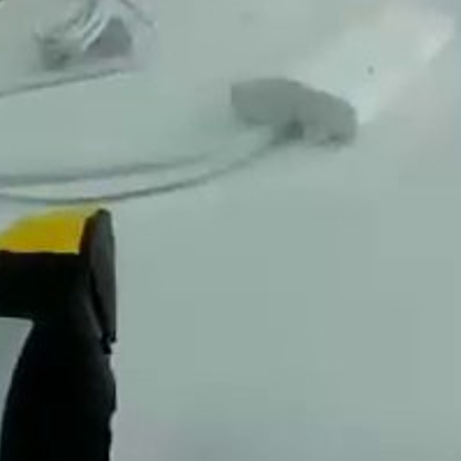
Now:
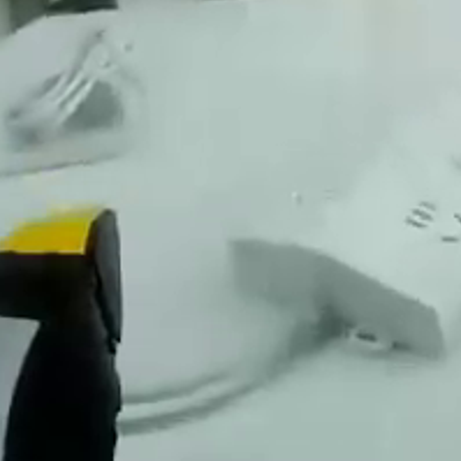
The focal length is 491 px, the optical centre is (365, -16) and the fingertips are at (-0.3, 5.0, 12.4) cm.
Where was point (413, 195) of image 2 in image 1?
[349, 59]
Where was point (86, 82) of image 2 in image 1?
[103, 17]
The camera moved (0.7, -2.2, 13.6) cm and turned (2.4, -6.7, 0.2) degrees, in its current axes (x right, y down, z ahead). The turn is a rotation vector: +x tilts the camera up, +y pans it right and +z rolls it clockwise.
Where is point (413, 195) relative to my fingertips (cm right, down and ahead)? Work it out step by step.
In image 1: (349, 59)
Lens distortion: too large to triangulate
Depth by eye: about 19.0 cm
Right of the camera: about 2.0 cm
Down from the camera: about 8.7 cm
From the fingertips = (right, down, depth) - fingertips = (2.0, 8.7, 19.0) - (-0.3, 5.0, 12.4) = (2.3, 3.7, 6.6) cm
Would the fingertips close on that exact spot? no
